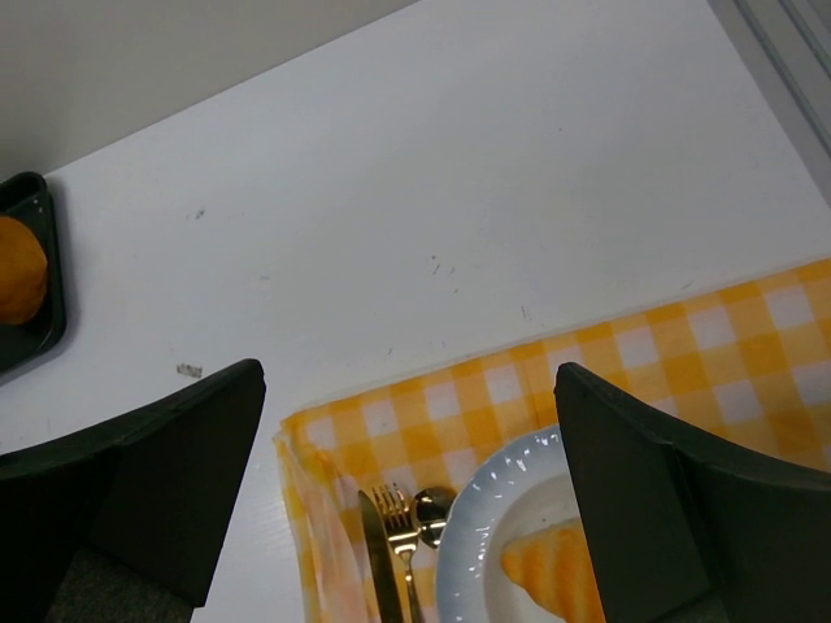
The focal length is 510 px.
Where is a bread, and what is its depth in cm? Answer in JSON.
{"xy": [24, 273], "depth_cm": 51.3}
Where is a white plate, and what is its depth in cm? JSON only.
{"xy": [521, 493], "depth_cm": 34.4}
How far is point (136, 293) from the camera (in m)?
0.529
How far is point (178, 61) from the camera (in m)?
0.519
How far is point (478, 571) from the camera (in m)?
0.338
